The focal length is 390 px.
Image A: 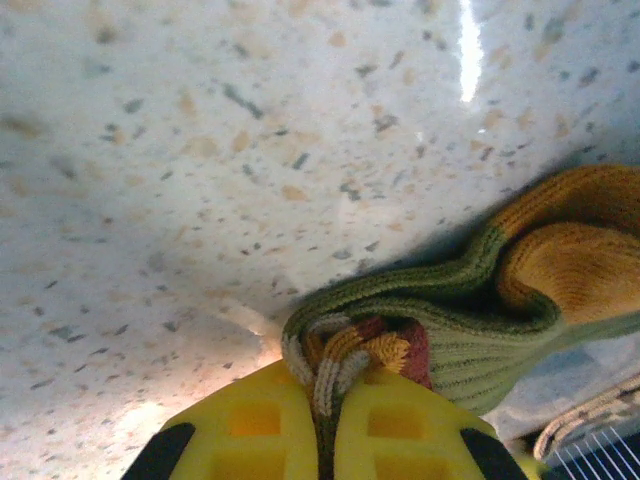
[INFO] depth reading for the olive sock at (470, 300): 90 mm.
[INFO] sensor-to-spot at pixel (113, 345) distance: 76 mm.
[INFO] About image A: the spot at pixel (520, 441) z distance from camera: 306 mm.
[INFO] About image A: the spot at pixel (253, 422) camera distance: 70 mm.
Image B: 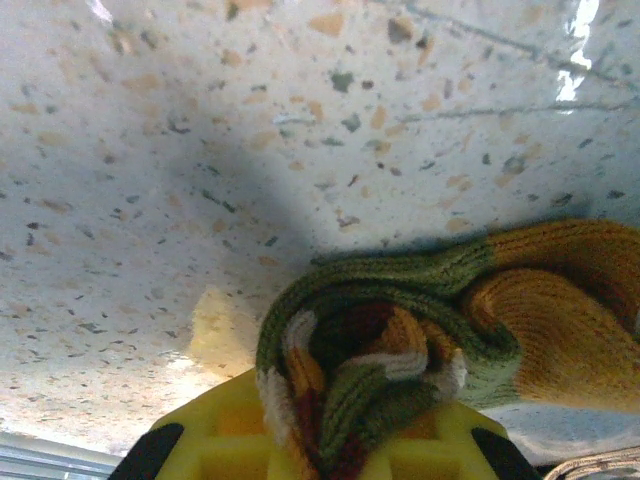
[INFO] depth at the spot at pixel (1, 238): 64 mm.
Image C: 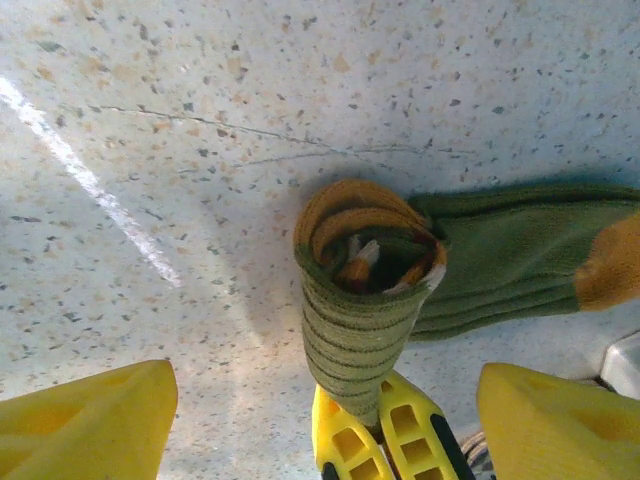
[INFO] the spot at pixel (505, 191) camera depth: 160 mm.
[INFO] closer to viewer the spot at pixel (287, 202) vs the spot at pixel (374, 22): The spot at pixel (374, 22).
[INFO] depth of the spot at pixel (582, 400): 70 mm.
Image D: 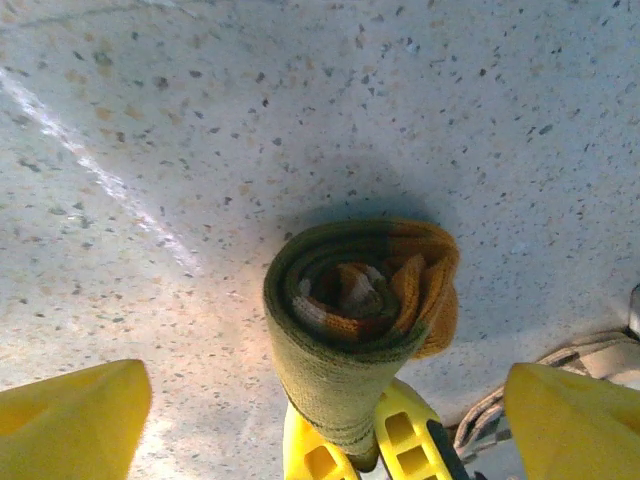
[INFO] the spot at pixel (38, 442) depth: 60 mm.
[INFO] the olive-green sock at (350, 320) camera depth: 119 mm.
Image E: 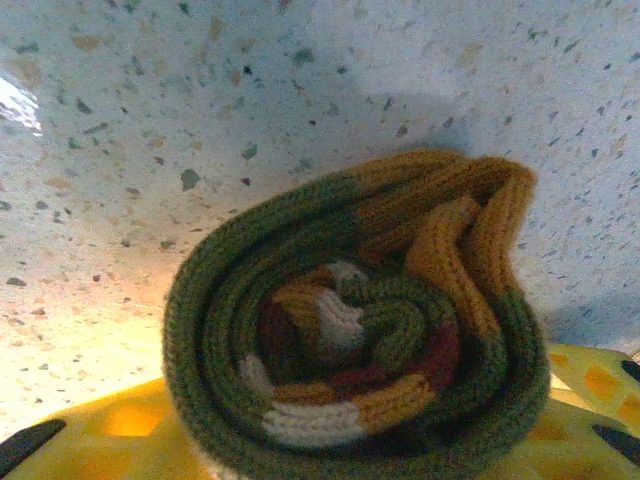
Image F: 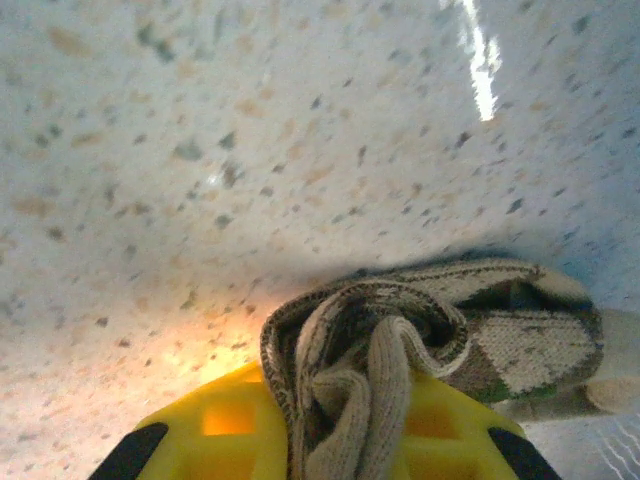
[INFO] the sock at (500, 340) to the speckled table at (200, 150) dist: 83 mm.
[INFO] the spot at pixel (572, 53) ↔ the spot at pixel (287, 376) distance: 80 mm.
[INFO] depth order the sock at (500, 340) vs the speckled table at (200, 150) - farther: The sock.
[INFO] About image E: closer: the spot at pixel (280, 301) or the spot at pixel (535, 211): The spot at pixel (280, 301).
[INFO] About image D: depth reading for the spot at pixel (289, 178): 131 mm.
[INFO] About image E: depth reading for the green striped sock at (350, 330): 71 mm.
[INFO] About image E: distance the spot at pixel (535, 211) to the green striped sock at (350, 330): 64 mm.
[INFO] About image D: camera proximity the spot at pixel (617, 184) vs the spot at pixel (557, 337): The spot at pixel (617, 184).
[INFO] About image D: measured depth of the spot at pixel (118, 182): 116 mm.
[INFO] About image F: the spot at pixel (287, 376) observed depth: 76 mm.
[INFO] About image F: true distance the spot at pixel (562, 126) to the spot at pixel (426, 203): 32 mm.
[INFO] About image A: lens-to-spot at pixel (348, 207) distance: 69 mm.
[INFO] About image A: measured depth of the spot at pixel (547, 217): 83 mm.
